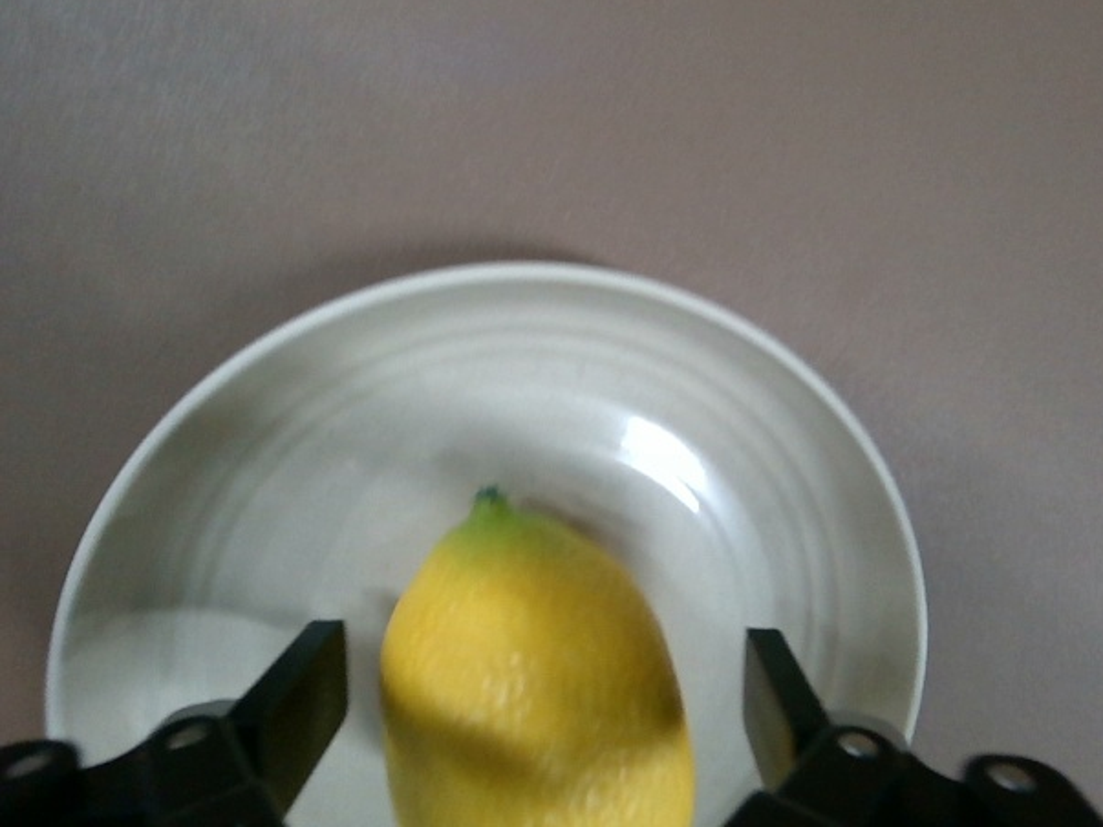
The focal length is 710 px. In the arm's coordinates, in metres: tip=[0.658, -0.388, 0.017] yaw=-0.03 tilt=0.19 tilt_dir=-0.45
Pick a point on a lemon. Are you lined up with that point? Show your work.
Lemon: at (536, 679)
Going straight down, the gripper lands at: (546, 663)
Gap right in the image ≈ -0.006 m
Gap up in the image ≈ 0.021 m (measured parallel to the ground, though from here the point appears below the landing spot)
Image right, in the arm's axes = (cos(yaw), sin(yaw)) = (cos(-0.03), sin(-0.03)) = (1.000, -0.030)
Image up, in the arm's axes = (-sin(yaw), cos(yaw)) = (0.030, 1.000)
Move = gap right · image right + gap up · image up = -0.006 · (1.000, -0.030) + 0.021 · (0.030, 1.000) = (-0.005, 0.021) m
New position = tip + move = (0.658, -0.388) + (-0.005, 0.021) = (0.653, -0.367) m
Length of the move = √((-0.005)² + 0.021²) = 0.022 m
Lined up (within 0.02 m)? 0.022 ≥ 0.02, so no
